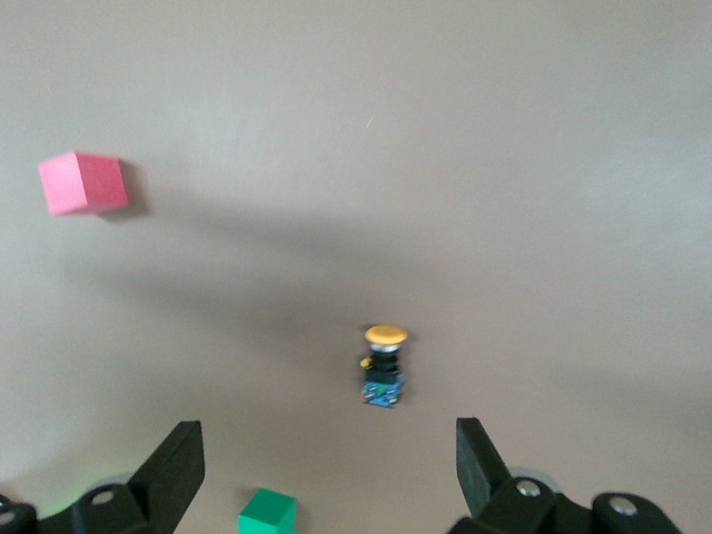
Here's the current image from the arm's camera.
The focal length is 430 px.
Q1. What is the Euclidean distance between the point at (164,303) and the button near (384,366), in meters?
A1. Around 0.297 m

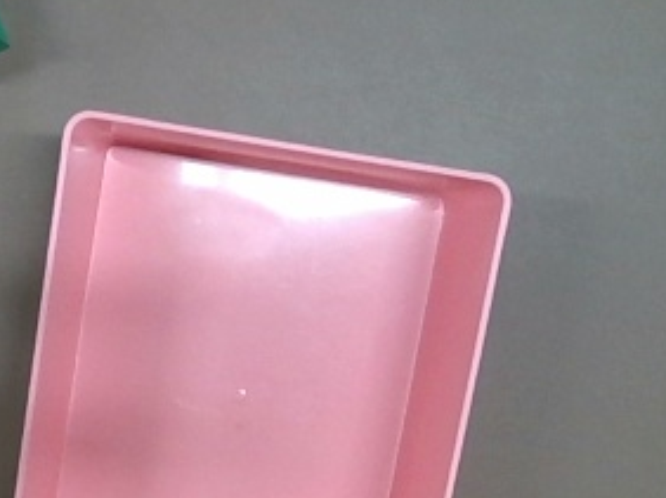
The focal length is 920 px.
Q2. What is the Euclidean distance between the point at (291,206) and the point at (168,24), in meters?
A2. Around 0.139 m

